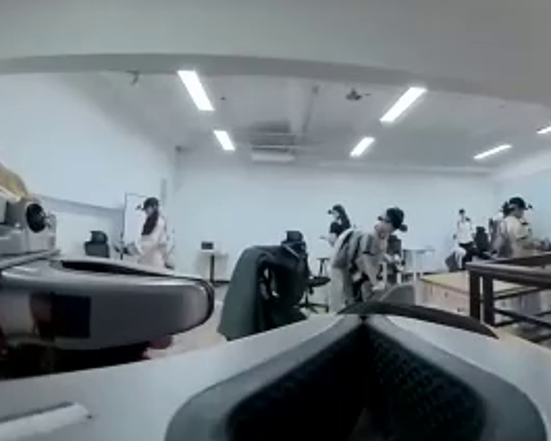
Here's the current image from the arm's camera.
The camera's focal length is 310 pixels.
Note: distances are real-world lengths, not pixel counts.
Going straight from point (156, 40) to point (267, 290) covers 1.5 m.
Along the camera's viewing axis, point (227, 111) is 5.8 m out.
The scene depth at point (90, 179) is 4.5 m.
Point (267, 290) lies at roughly 1.2 m from the camera.
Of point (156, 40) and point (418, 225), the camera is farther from point (418, 225).
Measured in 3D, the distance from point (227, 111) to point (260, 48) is 4.4 m.
